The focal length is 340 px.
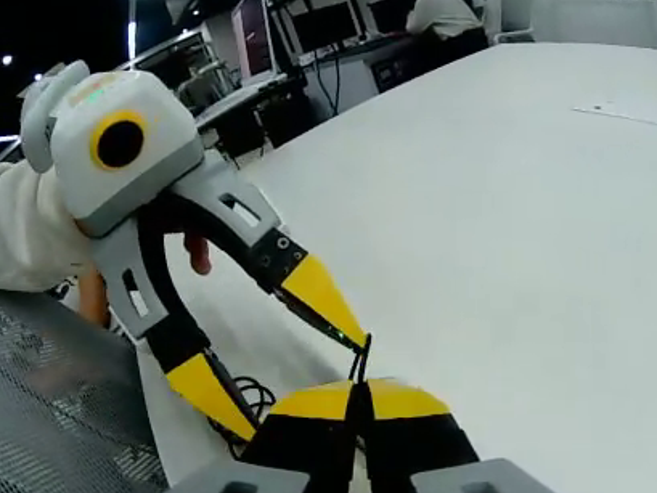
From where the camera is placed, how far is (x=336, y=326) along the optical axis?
0.468 ft

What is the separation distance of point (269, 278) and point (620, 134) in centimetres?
39.1

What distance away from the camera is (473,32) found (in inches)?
64.44

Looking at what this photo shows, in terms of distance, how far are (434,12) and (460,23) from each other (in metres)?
0.17

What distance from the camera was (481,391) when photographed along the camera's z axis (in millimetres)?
149

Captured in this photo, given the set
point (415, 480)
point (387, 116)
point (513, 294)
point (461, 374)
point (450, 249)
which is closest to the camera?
point (415, 480)

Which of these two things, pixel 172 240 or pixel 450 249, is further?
pixel 172 240

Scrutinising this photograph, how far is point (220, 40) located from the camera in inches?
168.35

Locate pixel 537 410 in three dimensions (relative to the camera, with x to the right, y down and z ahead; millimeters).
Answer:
(97, 80, 126)

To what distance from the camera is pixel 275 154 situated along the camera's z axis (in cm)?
60.0

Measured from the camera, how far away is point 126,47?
3.76 metres

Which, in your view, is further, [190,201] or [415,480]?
[190,201]

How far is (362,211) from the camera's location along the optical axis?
330 millimetres

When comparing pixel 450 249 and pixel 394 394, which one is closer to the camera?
pixel 394 394

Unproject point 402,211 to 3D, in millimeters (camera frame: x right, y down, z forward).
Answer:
(67, -32, 303)

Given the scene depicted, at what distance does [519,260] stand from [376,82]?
2076 mm

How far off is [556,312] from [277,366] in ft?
0.58

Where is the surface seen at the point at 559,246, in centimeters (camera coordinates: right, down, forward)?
(15.8, 0.3, 19.6)

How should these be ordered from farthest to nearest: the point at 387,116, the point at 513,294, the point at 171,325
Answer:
1. the point at 387,116
2. the point at 513,294
3. the point at 171,325

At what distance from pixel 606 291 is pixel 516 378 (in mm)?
80

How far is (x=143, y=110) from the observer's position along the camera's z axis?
0.396 ft

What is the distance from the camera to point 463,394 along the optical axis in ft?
0.50
